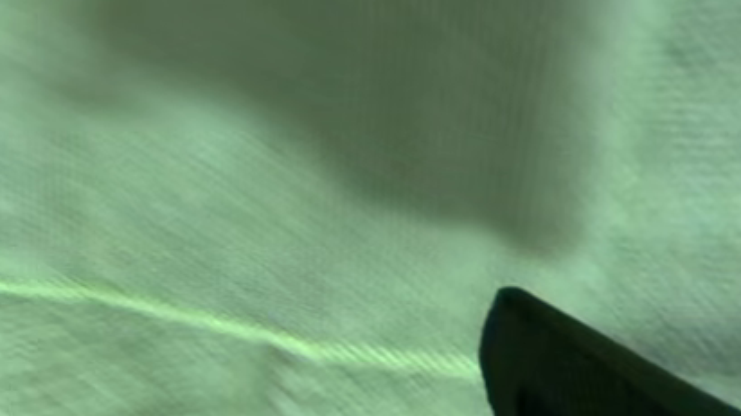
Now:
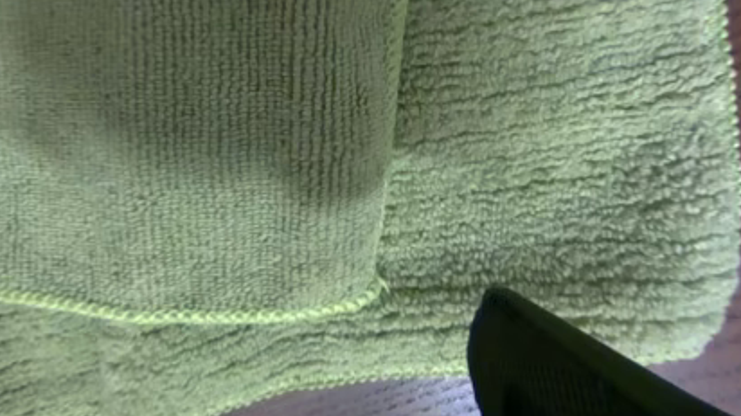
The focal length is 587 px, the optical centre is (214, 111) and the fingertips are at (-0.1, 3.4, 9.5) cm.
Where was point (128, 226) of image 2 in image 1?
[330, 258]
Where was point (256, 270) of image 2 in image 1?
[459, 315]
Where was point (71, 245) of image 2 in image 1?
[264, 272]
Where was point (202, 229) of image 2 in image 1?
[408, 268]
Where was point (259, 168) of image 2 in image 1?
[476, 211]
